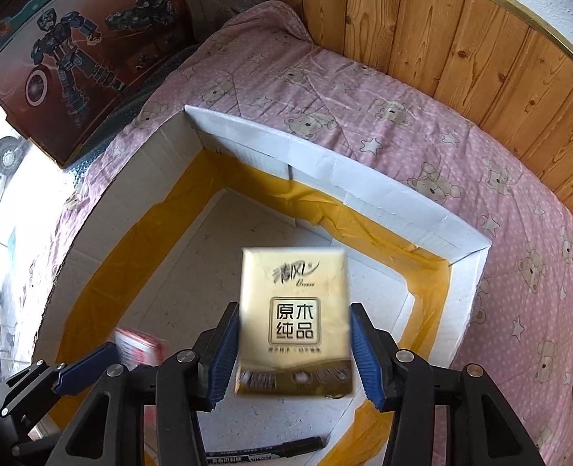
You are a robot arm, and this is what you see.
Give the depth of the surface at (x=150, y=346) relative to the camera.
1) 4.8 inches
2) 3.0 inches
1
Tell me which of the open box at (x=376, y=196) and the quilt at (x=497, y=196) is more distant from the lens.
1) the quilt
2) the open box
1
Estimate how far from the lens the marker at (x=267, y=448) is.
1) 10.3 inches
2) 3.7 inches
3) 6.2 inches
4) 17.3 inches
3
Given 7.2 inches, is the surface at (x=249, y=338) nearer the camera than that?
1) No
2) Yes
2
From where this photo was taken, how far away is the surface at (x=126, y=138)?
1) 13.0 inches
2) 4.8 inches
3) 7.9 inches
1
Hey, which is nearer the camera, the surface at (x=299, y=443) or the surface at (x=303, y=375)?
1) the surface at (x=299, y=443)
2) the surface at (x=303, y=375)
2
